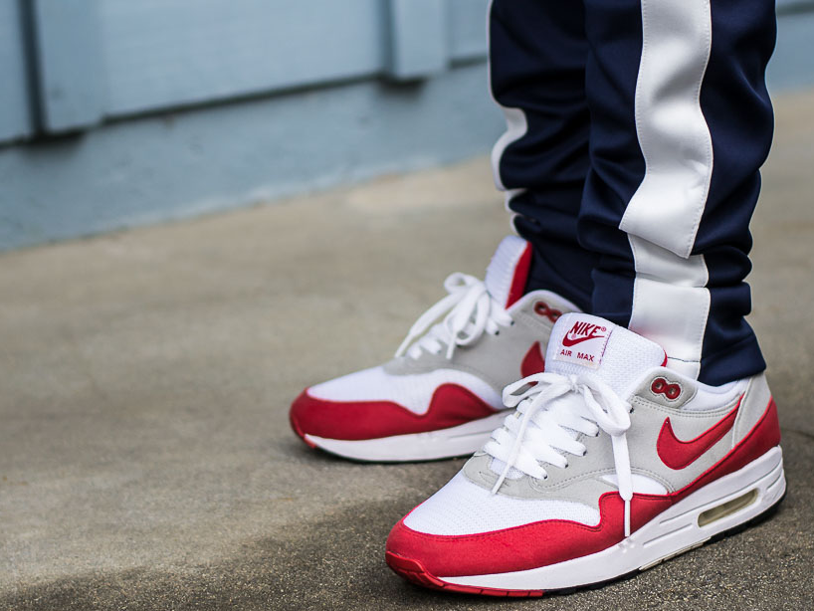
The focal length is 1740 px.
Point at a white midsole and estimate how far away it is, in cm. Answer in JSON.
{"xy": [659, 532], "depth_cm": 108.8}
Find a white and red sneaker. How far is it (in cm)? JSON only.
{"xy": [596, 473], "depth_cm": 107.6}
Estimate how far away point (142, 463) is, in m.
1.279
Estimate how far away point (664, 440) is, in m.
1.086
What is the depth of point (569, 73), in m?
1.220
